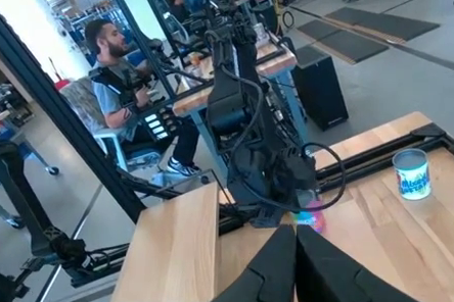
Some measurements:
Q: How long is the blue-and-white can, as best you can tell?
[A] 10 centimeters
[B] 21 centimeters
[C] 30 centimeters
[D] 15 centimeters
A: A
